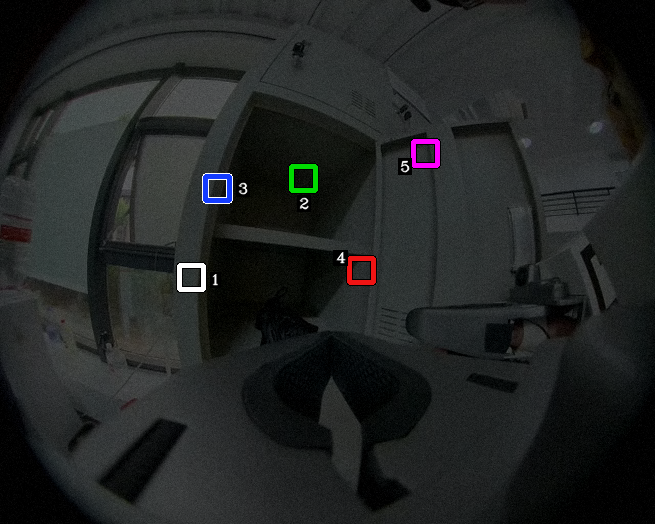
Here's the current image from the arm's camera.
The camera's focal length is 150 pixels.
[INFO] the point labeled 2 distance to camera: 18.3 inches
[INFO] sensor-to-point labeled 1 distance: 5.4 inches
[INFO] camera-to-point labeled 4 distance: 12.1 inches
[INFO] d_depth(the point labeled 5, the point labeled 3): 2.0 inches
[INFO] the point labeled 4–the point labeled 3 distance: 10.9 inches
